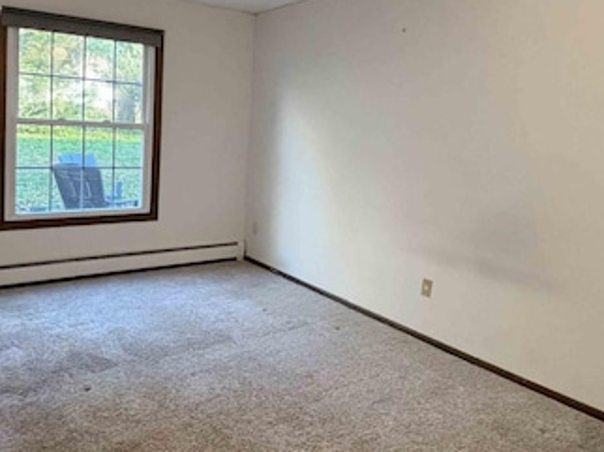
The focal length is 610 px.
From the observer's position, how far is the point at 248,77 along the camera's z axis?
566 cm

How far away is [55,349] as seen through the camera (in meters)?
3.39

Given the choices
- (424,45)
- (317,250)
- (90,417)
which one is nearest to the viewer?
(90,417)

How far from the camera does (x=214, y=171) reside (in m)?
5.59

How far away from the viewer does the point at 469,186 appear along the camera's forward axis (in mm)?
3642

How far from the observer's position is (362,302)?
14.8ft

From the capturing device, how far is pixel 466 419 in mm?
2904

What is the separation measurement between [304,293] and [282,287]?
225 millimetres

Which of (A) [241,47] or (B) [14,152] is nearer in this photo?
(B) [14,152]

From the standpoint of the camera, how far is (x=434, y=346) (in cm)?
387

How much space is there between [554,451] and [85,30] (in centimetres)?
419

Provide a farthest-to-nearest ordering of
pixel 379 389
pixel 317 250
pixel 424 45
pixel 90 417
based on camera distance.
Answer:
pixel 317 250
pixel 424 45
pixel 379 389
pixel 90 417

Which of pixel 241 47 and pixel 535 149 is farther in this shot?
pixel 241 47

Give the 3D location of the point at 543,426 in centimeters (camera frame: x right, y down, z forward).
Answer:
(114, 95, 289)

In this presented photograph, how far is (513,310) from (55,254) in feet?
11.3

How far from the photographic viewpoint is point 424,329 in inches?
157

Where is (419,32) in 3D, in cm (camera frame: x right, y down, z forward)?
(74, -122, 395)

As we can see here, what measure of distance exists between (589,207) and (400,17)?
181 cm

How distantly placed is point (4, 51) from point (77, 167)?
101 cm

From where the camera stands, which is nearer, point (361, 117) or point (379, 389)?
point (379, 389)

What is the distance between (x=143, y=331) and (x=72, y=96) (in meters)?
2.13

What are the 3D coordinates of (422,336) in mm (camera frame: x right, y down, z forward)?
(785, 725, 3979)

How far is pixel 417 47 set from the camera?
156 inches
